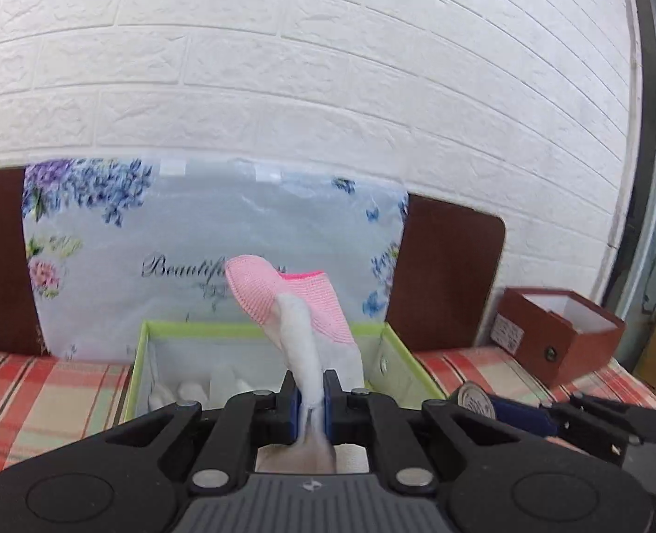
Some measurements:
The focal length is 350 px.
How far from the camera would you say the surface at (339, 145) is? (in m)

Its depth is about 0.414 meters.

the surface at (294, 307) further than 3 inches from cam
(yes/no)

Yes.

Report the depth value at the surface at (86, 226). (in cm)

31.9 centimeters, roughly.

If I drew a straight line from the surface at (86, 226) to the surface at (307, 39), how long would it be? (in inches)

Just about 13.3 inches.

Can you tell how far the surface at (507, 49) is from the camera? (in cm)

It's about 43.5 centimeters away.

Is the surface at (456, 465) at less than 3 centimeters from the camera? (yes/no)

No.

